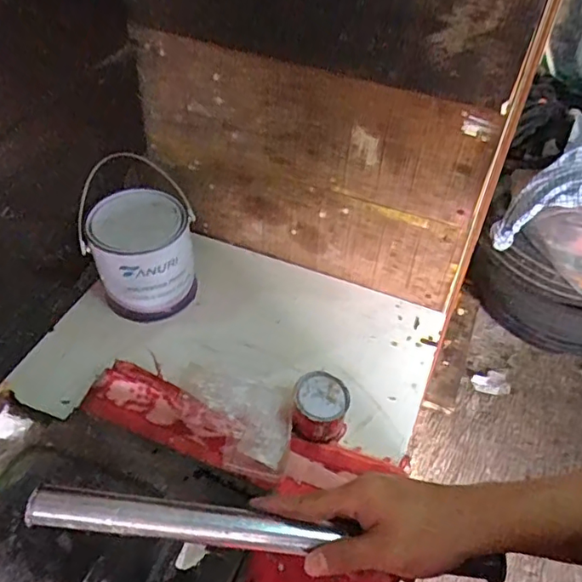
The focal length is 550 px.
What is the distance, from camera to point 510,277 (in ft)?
5.211

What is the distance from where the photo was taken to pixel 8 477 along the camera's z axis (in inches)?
23.90

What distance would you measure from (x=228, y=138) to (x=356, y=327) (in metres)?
0.356

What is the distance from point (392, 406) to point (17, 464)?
483mm

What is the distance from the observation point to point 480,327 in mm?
1755

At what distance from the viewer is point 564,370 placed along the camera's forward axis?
1649 millimetres

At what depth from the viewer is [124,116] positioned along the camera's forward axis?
0.885 m

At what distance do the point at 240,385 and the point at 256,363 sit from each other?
0.090 meters

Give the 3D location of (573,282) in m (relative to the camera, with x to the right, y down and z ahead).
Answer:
(0.750, -0.021, 1.463)

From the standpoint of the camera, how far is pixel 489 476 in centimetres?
142.5

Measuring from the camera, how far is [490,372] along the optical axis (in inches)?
64.10

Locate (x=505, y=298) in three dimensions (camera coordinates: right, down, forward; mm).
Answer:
(636, 21, 1634)

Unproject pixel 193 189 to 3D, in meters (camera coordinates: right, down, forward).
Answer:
(-0.168, -0.175, 0.949)

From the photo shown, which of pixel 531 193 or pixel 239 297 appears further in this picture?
pixel 531 193

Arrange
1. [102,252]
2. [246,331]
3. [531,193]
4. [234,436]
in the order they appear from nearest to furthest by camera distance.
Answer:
[234,436] → [102,252] → [246,331] → [531,193]

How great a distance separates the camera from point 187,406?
2.351 ft

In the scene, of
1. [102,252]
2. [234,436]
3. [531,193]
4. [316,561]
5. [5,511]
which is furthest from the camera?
[531,193]

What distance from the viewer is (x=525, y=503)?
364mm

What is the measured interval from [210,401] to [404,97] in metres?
0.465

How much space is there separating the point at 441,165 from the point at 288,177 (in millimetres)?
237

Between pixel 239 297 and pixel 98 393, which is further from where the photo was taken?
pixel 239 297

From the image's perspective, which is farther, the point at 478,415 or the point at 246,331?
the point at 478,415

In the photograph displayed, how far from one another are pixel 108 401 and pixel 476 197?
1.822 feet
